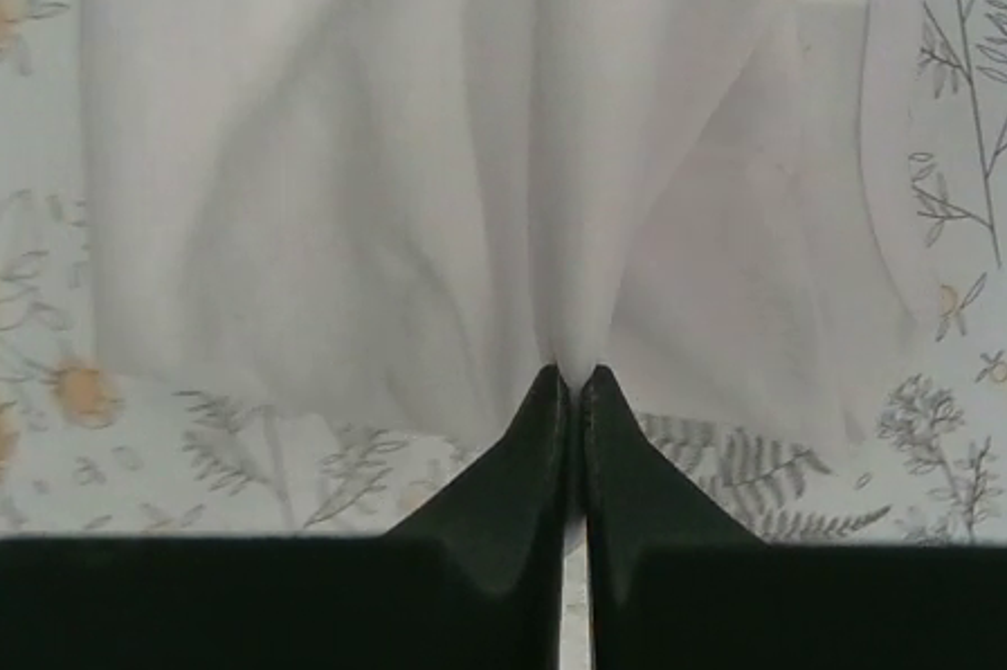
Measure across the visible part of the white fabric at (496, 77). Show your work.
True size ≈ 20.6 cm
Opposite edges: (87, 75), (858, 80)
Size in pixels = √((858 − 87)² + (80 − 75)²) = 771 px
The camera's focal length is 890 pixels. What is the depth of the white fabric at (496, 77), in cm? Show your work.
Depth = focal length × true size / size in pixels = 890 × 20.6 / 771 = 23.8 cm
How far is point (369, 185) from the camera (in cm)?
22.6
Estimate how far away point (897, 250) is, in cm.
24.7
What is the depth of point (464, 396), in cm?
23.8
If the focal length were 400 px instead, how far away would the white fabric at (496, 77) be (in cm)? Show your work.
Depth = focal length × true size / size in pixels = 400 × 20.6 / 771 = 10.7 cm
